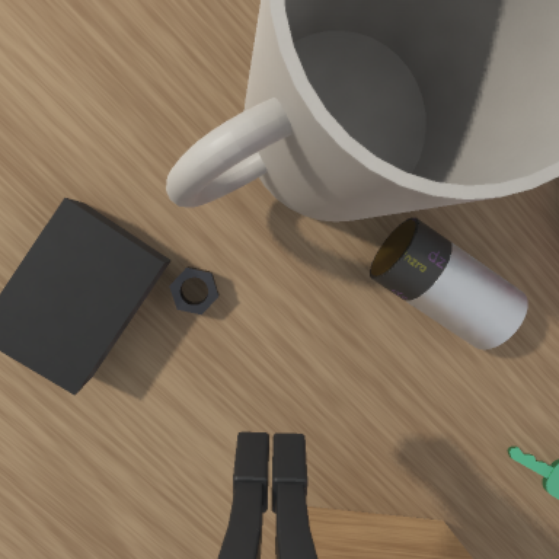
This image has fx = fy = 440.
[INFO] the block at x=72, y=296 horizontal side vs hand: Left
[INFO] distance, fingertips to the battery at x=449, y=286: 4.1 inches
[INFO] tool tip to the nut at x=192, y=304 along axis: 3.0 inches
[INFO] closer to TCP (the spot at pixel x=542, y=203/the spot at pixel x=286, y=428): The spot at pixel x=286, y=428
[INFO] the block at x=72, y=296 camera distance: 7.0 inches
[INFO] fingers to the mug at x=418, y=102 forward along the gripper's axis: 5.1 inches
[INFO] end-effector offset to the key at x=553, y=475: Right 5.8 inches, down 3.6 inches and forward 2.6 inches
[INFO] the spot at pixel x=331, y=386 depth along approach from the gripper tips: 3.0 inches
